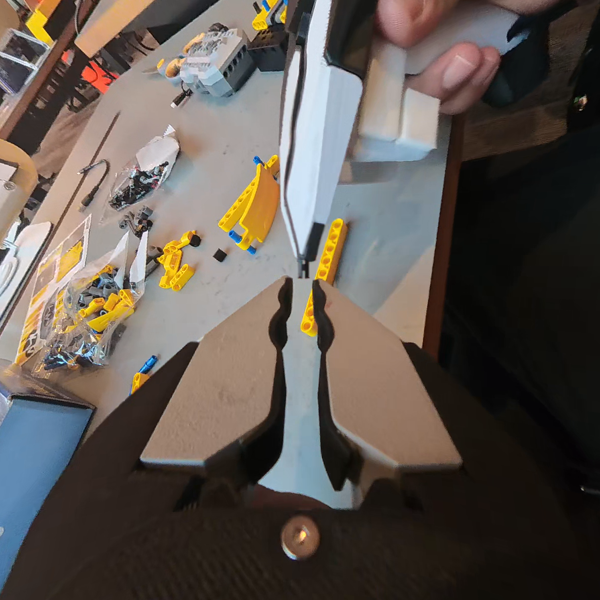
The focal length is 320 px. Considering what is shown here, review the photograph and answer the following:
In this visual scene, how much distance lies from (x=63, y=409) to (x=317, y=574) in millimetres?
272

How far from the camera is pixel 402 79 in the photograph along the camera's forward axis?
12.6 cm

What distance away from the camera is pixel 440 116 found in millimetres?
195

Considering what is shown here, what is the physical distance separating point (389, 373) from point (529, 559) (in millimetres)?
43

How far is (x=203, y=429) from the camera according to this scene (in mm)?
70

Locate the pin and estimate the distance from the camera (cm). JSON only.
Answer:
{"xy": [302, 269], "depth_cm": 13.8}

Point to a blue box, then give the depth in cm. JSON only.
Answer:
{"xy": [2, 489], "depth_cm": 21.5}

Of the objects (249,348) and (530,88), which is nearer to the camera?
(249,348)

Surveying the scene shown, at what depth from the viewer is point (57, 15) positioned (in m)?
1.638

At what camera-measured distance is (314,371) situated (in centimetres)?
16.9

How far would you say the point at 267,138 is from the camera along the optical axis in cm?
29.1

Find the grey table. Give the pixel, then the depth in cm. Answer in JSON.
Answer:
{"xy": [385, 226], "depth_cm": 18.3}

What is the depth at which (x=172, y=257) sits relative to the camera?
0.929 ft

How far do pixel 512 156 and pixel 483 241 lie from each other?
0.278ft

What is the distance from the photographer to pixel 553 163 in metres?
0.243

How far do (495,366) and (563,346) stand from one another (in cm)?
7.0

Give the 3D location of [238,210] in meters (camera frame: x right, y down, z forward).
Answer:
(-0.049, -0.071, 0.260)

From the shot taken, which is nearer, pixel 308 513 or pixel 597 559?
pixel 308 513

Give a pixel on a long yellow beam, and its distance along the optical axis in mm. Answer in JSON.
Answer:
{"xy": [329, 251], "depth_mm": 190}

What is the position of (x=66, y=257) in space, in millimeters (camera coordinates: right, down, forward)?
(-318, -58, 447)

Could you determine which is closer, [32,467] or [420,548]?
[420,548]
